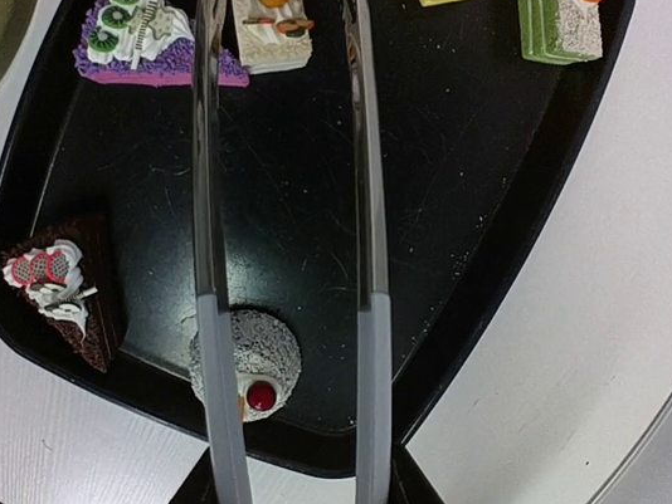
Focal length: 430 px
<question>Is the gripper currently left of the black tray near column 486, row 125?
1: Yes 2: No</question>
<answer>1</answer>
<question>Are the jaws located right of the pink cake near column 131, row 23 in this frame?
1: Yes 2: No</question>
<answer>1</answer>
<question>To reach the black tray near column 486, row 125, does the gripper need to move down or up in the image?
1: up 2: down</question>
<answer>1</answer>
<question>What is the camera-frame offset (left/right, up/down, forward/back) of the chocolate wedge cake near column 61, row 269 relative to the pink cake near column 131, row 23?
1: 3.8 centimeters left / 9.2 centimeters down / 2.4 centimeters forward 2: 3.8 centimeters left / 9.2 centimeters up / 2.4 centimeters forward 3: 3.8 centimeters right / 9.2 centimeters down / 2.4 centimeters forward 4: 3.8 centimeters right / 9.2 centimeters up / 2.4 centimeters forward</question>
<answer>1</answer>
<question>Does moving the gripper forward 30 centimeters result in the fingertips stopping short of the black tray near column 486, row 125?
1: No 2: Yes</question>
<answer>1</answer>
